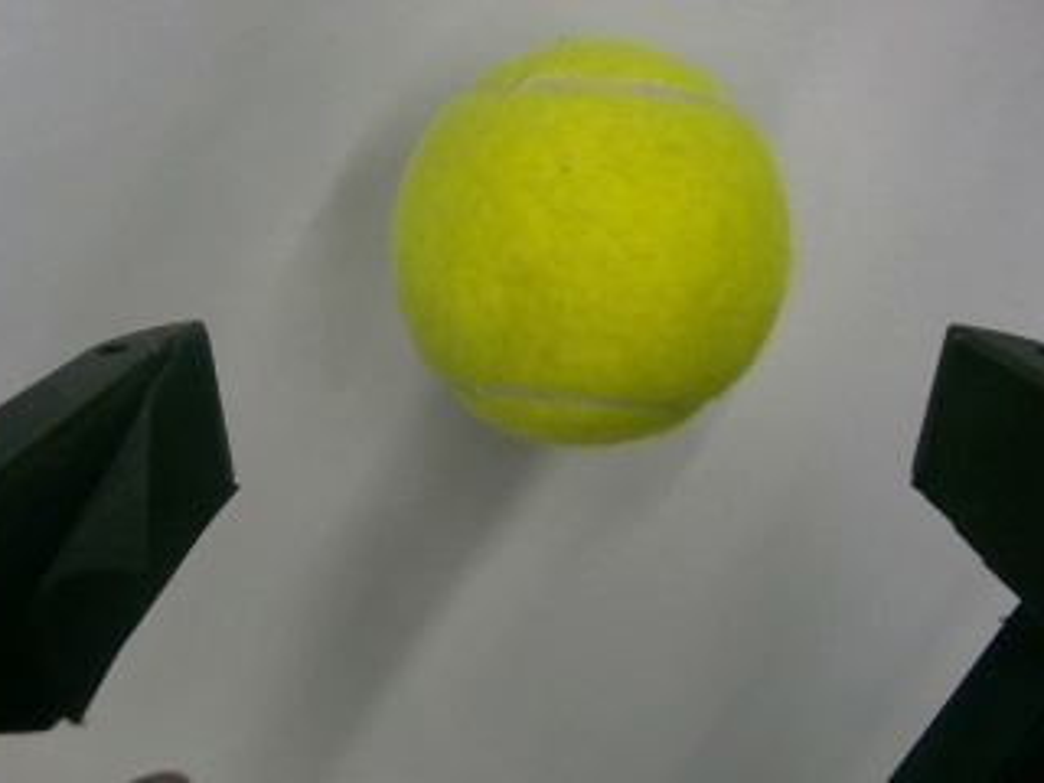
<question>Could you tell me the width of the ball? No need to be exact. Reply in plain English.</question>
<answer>That'd be about 58 millimetres.</answer>
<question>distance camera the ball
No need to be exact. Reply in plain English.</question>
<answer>Roughly 93 millimetres.</answer>
